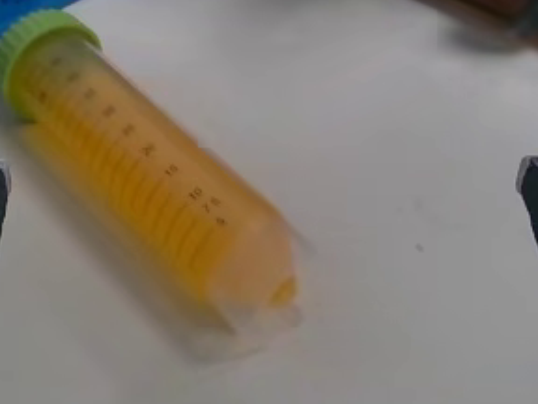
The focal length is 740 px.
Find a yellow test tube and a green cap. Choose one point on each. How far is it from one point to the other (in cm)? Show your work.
Yellow test tube: pixel (212, 234), depth ≈ 17.1 cm
Green cap: pixel (51, 23), depth ≈ 22.5 cm
Offset across the image ≈ 7.3 cm
Depth offset = 22.5 − 17.1 = 5.4 cm
Distance = √(offset across the image² + depth offset²) = √(7.3² + 5.4²) = 9.1 cm
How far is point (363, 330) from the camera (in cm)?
17.4
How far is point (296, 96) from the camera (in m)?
0.25
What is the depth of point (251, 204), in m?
0.18
